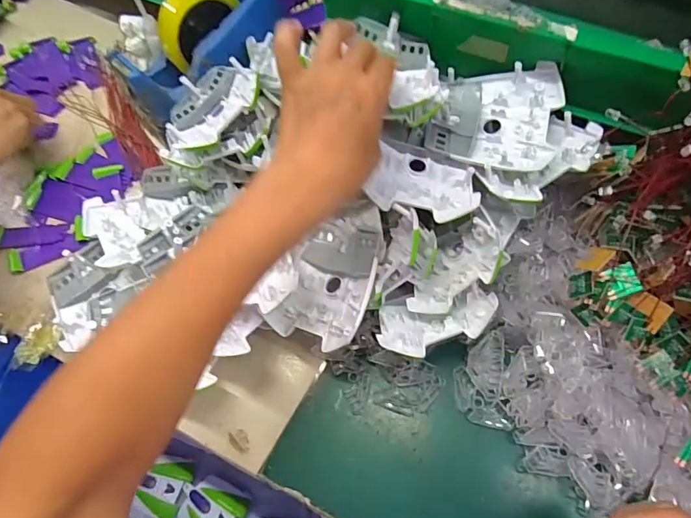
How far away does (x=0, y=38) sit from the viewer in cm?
66.9

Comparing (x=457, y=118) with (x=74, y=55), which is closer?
(x=457, y=118)

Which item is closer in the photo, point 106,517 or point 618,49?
point 106,517

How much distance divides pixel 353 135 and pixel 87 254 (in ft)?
1.113

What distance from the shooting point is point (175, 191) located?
1.593 ft

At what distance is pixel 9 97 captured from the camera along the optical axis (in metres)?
0.512

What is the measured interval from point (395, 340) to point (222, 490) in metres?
0.520

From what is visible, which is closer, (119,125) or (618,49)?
(618,49)

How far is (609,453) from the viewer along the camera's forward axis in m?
0.333

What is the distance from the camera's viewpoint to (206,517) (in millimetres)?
694

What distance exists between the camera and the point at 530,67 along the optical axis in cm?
38.7

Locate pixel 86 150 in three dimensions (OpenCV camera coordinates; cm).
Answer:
(-29.1, -12.1, 55.9)

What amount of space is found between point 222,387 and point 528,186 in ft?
1.054

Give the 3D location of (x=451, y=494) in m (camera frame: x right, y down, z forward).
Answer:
(0.103, 0.227, 0.410)

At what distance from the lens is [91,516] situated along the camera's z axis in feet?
0.755

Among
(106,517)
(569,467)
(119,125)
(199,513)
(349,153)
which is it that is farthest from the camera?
(199,513)

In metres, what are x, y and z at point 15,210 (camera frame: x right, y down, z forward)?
(-0.356, -0.050, 0.537)

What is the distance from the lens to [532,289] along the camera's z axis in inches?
15.27

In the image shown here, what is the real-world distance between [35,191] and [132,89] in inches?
6.61

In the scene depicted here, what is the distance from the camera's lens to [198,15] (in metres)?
0.523

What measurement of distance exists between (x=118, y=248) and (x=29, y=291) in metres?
0.116

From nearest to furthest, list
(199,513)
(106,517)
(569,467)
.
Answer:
(106,517) < (569,467) < (199,513)

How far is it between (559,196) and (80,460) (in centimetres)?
41.7
